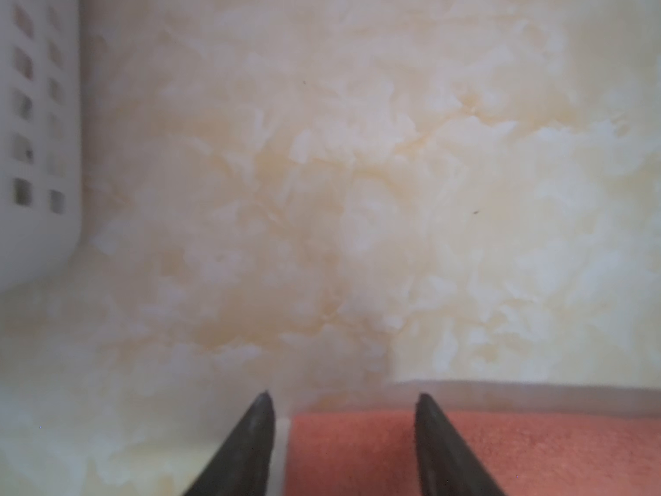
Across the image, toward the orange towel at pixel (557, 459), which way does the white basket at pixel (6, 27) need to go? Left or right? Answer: right
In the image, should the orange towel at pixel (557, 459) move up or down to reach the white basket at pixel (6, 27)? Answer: up
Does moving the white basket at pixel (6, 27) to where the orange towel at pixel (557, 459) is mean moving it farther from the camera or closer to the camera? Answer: farther
